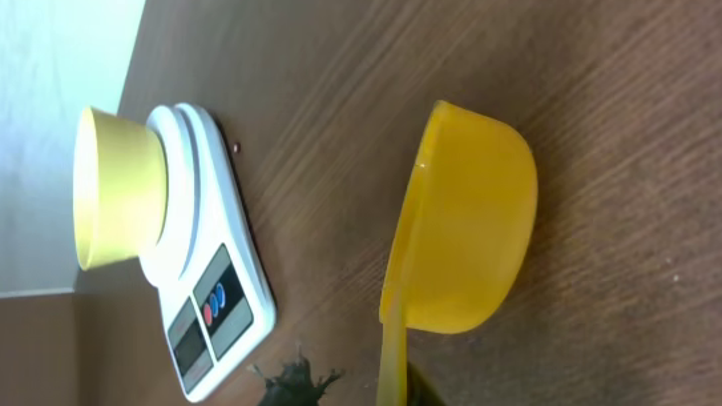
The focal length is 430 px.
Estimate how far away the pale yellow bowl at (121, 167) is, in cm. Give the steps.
Real size ≈ 9.9 cm
Edges: (120, 119), (120, 260)
Size in the image = 260 - 119 = 141 px
Distance from the camera = focal length × real size / size in the image = 430 × 9.9 / 141 = 30.2 cm
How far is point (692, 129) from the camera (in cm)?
10.4
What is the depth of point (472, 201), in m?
0.115
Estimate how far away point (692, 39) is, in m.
0.105
